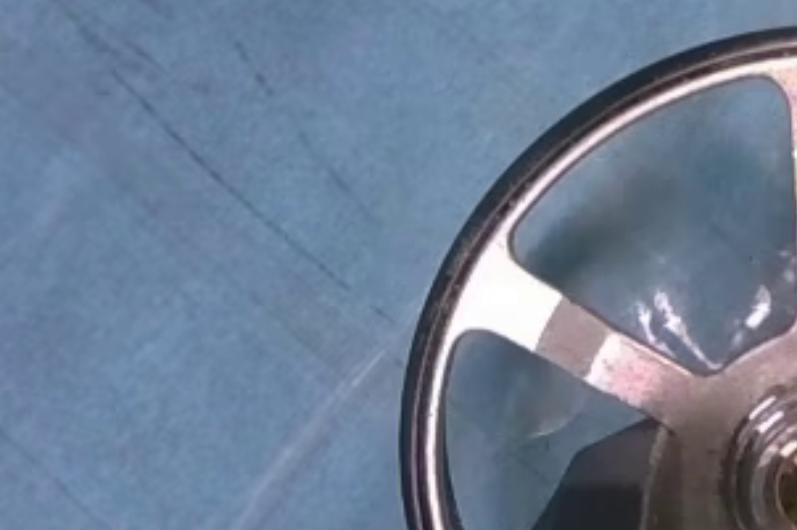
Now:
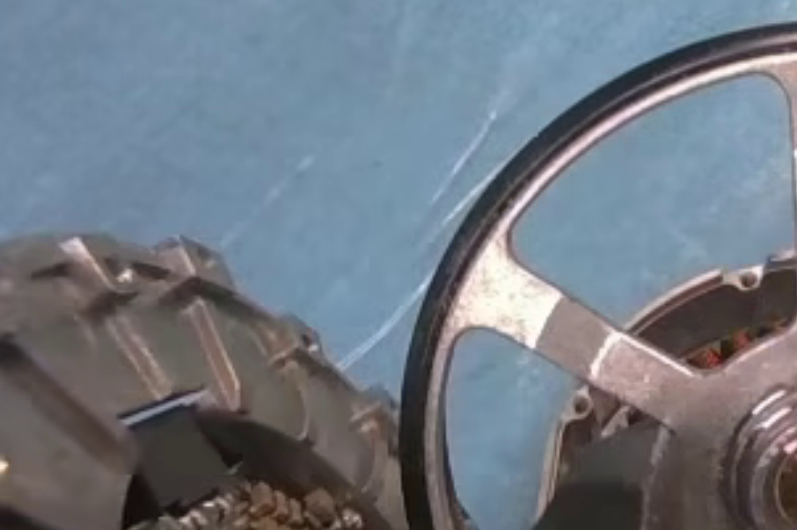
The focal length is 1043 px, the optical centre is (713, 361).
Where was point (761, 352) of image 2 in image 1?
moved
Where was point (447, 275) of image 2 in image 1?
on the gripper
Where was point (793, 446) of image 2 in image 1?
moved
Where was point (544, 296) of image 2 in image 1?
moved
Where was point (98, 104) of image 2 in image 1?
out of view
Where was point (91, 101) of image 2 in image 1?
out of view
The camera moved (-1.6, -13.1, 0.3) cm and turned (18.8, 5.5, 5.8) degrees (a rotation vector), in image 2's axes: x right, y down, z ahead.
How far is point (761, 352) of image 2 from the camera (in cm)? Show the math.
Match in image 1: it moved, so can't triangulate
Depth: about 9.5 cm
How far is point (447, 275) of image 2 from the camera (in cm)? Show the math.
Match in image 1: it moves with the camera, so can't triangulate
Depth: about 9.6 cm
